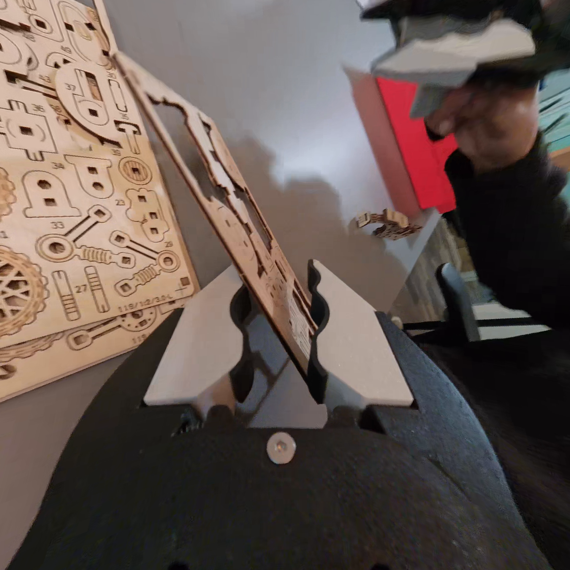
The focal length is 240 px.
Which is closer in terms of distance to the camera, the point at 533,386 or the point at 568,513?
the point at 568,513

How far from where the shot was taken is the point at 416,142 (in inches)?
17.15

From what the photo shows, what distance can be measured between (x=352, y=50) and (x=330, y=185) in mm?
286

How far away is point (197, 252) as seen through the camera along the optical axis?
0.477ft

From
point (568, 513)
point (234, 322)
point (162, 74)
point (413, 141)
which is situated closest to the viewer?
point (234, 322)

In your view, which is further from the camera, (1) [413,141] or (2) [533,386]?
(1) [413,141]

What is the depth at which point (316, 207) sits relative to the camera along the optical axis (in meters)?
0.239

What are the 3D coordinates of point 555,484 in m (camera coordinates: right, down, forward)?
(0.220, 0.163, 0.195)

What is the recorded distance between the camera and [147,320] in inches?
4.45

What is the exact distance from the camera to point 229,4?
0.661 feet

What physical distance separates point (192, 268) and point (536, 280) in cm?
42.5

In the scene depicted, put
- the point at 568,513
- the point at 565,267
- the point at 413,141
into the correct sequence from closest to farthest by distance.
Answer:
the point at 568,513, the point at 565,267, the point at 413,141

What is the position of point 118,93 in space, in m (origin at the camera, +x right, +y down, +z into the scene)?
(-0.083, -0.095, 0.119)

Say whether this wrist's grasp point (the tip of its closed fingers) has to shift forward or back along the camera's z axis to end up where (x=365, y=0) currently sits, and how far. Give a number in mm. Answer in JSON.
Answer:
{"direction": "forward", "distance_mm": 306}

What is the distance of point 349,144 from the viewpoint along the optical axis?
314mm

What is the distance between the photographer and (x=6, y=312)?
82mm

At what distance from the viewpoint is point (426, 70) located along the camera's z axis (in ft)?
0.523

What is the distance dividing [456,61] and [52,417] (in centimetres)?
28.8

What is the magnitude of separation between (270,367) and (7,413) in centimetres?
12.3

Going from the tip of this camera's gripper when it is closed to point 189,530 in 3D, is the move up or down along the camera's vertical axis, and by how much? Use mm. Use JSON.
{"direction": "down", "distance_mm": 55}

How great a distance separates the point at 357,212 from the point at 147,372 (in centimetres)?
28.8

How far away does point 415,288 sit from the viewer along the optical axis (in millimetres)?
2458

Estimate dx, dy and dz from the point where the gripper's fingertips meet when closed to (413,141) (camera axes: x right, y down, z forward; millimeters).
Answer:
(236, -248, 284)

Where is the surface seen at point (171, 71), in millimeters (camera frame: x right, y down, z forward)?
(-73, -137, 154)

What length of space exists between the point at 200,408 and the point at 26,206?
101 millimetres

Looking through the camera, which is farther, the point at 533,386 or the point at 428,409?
the point at 533,386

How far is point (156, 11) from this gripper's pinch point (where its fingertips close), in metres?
0.181
